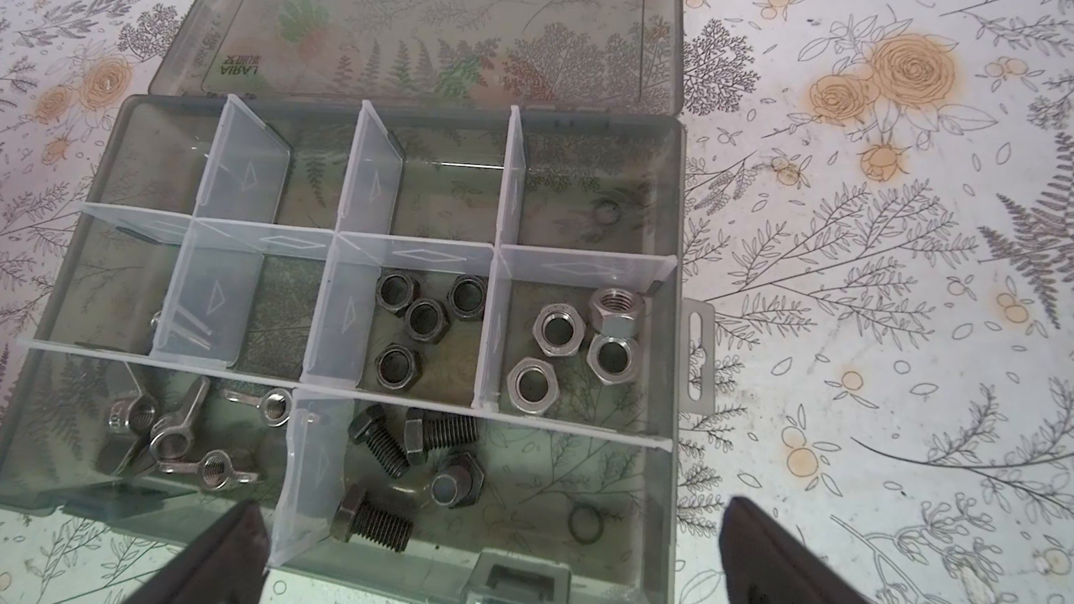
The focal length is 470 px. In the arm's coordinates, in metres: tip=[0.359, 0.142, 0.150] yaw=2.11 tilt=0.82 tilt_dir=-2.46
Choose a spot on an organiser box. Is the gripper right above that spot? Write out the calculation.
Organiser box: at (657, 576)
Spot straight below the gripper: (538, 484)
Gap right in the image ≈ 0.046 m
Gap up in the image ≈ -0.026 m
Image right, in the arm's axes = (cos(yaw), sin(yaw)) = (cos(2.11), sin(2.11)) = (-0.513, 0.858)
Image up, in the arm's axes = (-sin(yaw), cos(yaw)) = (-0.858, -0.513)
Move = gap right · image right + gap up · image up = 0.046 · (-0.513, 0.858) + (-0.026) · (-0.858, -0.513) = (-0.001, 0.053) m
Goal = tip + move = (0.359, 0.142) + (-0.001, 0.053) = (0.358, 0.195) m
Length of the move = √((-0.001)² + 0.053²) = 0.053 m
Lined up (within 0.02 m)? 0.053 ≥ 0.02, so no
